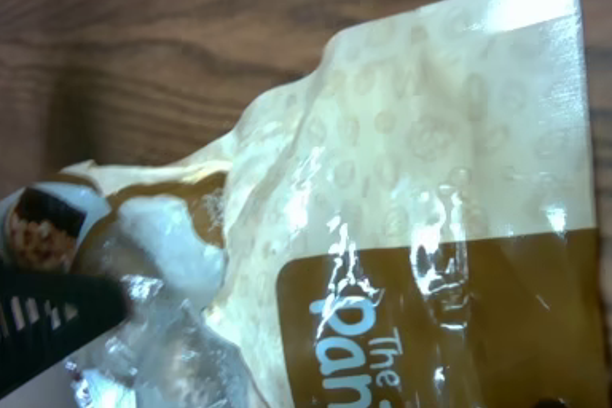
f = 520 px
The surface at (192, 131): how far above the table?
0.0 cm
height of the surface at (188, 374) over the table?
2.2 cm
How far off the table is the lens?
9.2 cm
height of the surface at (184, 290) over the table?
1.7 cm
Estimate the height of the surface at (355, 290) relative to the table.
1.7 cm
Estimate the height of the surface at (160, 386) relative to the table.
2.5 cm
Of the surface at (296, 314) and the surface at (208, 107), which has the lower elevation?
the surface at (208, 107)
